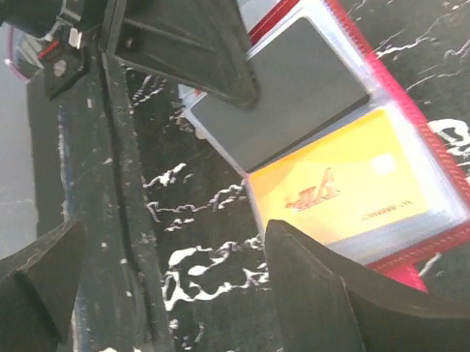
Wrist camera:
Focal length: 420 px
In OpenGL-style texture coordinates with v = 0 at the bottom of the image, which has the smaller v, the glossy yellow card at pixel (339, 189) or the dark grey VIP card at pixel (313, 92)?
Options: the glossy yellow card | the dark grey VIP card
the glossy yellow card

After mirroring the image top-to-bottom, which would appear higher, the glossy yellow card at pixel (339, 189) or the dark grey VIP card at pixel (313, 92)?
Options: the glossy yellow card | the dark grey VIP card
the glossy yellow card

